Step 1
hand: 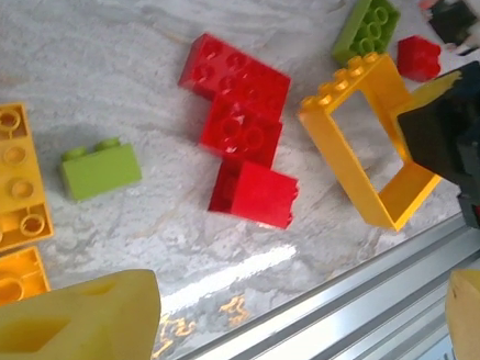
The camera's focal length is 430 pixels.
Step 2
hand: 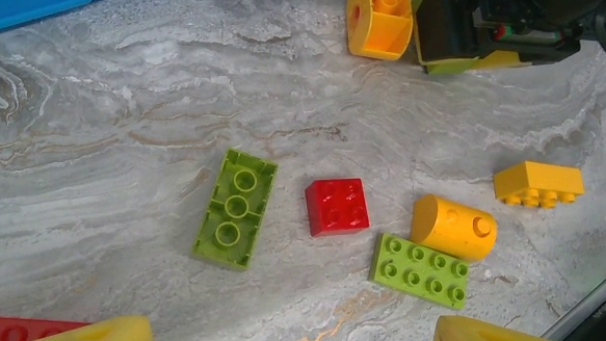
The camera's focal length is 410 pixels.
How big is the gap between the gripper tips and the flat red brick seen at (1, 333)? 162 mm
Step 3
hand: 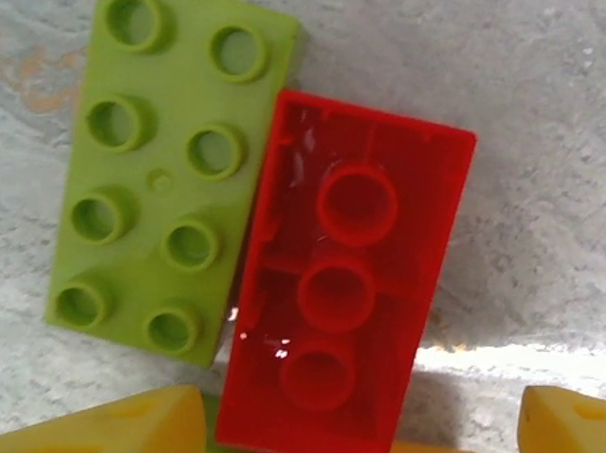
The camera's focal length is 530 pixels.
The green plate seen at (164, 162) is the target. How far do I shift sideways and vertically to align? left 32 mm and up 42 mm
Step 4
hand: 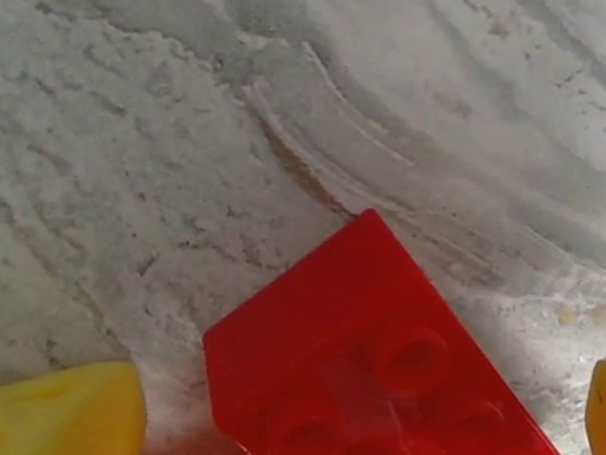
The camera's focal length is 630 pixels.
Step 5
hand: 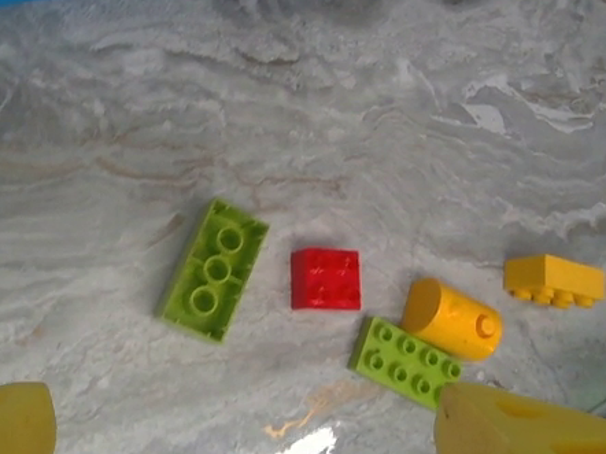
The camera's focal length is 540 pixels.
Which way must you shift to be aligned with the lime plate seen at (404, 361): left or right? right
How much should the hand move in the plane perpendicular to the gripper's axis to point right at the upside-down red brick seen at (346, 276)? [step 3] left 3 mm and up 22 mm
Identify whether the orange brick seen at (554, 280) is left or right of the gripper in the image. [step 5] right
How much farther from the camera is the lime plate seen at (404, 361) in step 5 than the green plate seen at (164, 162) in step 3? 207 mm
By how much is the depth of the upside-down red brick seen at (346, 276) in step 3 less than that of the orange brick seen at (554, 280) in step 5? 219 mm
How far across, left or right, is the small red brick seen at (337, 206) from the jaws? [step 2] right 27 mm
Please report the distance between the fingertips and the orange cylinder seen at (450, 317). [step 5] 224 mm
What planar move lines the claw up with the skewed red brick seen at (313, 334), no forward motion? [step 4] left 6 mm and up 17 mm
